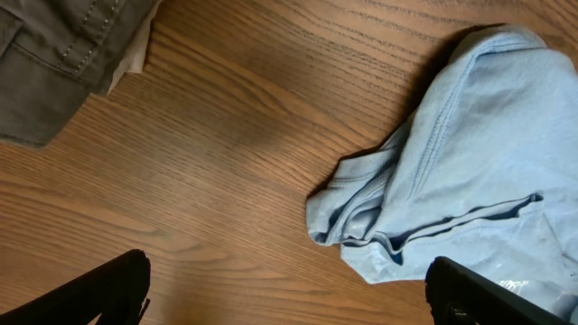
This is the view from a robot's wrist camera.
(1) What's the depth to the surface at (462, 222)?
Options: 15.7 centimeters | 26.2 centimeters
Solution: 26.2 centimeters
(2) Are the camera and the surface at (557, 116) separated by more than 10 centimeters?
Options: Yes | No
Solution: Yes
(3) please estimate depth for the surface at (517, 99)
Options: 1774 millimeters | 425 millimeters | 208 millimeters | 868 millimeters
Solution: 208 millimeters
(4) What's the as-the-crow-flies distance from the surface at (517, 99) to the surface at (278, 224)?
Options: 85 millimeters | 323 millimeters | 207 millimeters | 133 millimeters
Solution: 207 millimeters
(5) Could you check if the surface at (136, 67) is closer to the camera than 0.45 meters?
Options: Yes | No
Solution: Yes
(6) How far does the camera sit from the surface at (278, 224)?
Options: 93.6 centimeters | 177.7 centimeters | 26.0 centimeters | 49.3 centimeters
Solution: 26.0 centimeters
